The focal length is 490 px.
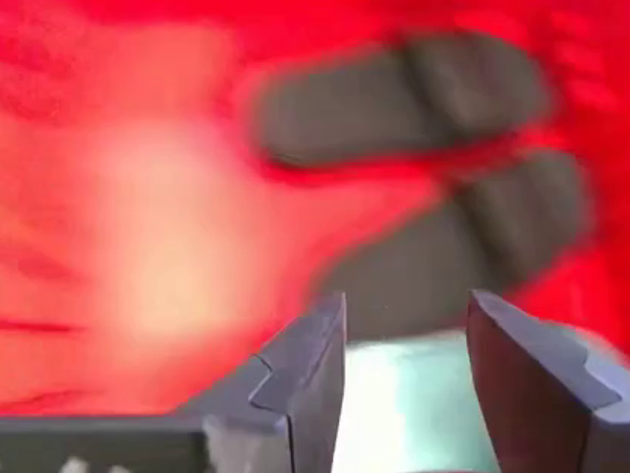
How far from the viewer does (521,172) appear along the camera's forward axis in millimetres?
404

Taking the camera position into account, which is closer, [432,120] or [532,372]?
[532,372]

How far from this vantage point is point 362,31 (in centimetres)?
41.0

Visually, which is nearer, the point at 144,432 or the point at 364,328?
the point at 144,432

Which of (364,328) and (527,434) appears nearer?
(527,434)

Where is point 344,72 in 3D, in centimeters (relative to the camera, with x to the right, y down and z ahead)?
(2.4, -13.1, 39.0)

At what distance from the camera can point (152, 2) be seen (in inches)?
14.18

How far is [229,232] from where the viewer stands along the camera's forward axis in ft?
1.18

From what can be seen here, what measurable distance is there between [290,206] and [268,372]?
30.5 cm

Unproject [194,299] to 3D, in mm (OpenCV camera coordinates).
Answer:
(-81, 43, 346)

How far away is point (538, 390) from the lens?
6.9 cm

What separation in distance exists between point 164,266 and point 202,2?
0.20m

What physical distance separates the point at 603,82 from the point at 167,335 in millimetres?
406

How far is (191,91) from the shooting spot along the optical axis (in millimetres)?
374

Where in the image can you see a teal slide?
[411,410]

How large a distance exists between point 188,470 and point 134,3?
385 mm

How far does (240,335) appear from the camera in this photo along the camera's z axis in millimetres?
345

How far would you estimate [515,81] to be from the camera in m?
0.41
